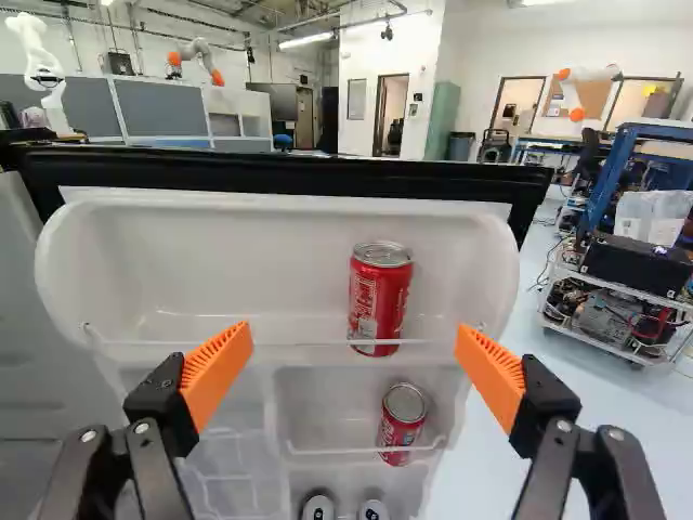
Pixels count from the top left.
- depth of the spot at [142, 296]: 26.2 cm
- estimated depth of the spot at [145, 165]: 21.2 cm
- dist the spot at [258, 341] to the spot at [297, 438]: 16.5 cm
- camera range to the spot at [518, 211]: 24.9 cm
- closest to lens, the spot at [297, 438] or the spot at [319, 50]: The spot at [297, 438]
